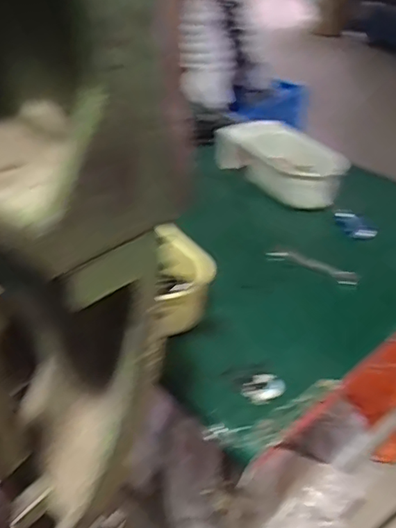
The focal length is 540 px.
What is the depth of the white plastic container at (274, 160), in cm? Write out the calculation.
Edge pixels: (216, 131), (335, 198)
Physical span ≈ 29.4 cm
Apparent span = √((335 - 216)² + (198 - 131)²) = 137 px
Distance from the camera = focal length · physical span / apparent span = 540 · 29.4 / 137 = 115.9 cm
